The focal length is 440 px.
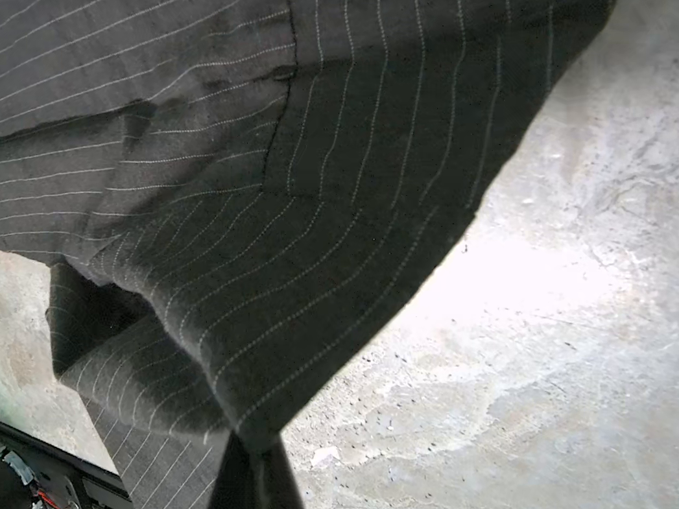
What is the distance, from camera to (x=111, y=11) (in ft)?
0.557

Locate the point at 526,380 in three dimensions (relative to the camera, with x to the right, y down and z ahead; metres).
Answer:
(0.066, 0.042, 0.186)

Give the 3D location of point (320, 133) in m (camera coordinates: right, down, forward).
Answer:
(-0.007, -0.039, 0.149)

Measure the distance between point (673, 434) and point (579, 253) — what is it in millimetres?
64

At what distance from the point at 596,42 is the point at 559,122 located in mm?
22

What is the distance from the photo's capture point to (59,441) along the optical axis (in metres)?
0.366

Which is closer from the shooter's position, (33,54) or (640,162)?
(640,162)

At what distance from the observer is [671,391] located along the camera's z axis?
0.170 m

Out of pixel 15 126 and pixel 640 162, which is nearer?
pixel 640 162

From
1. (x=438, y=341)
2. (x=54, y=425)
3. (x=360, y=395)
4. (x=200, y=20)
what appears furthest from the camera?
(x=54, y=425)

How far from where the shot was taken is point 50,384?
0.333m

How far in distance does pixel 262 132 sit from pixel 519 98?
85 mm

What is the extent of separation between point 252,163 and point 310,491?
0.181 m

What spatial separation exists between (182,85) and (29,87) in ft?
0.362

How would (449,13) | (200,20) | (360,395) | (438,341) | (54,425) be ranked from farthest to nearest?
(54,425), (360,395), (438,341), (200,20), (449,13)

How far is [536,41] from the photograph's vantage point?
0.433ft

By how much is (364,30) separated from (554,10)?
0.053 meters

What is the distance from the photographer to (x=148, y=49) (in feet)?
0.563

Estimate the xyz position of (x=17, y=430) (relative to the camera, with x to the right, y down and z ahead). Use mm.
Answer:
(-318, 165, 400)

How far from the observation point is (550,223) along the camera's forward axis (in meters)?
0.159

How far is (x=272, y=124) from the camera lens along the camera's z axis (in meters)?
0.163

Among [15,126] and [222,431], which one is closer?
[222,431]

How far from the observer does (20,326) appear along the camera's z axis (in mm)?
320
